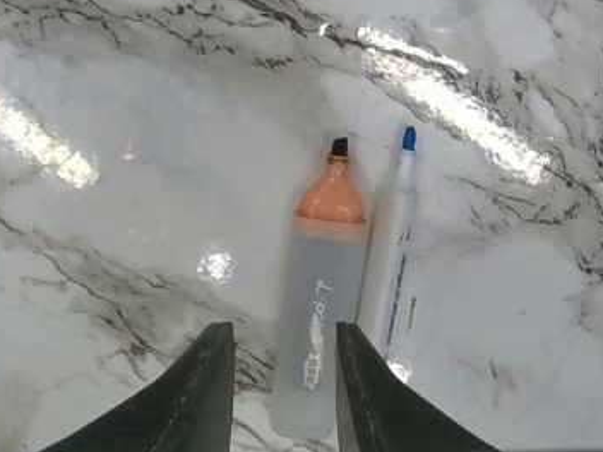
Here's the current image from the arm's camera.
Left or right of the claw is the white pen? right
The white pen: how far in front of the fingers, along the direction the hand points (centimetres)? 6.4 cm
